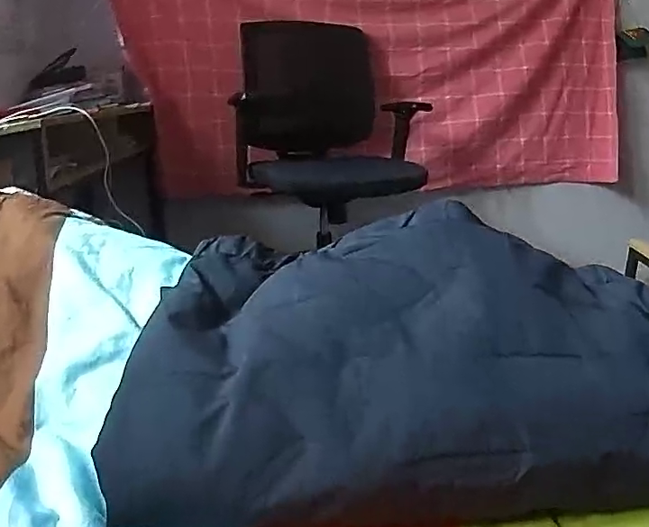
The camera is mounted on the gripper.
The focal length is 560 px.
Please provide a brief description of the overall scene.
The photo shows an indoor room with a large, puffy dark blue fabric item in the foreground, beside light blue and brown fabric. Behind it are an office chair, a reddish cloth with a pattern of pale lines hanging against the wall, and a desk with assorted items on the left.
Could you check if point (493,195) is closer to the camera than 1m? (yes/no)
no
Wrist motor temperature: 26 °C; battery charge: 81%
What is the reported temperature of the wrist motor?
The wrist motor temperature is reported as 26 °C.
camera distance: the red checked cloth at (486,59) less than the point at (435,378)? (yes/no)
no
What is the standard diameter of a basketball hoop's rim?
18 inches (about 46 cm).
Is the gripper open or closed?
It cannot be determined; no gripper is visible.
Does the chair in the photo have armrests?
Yes, it does.
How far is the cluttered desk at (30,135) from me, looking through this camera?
0.93m
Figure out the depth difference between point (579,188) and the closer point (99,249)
1.50m
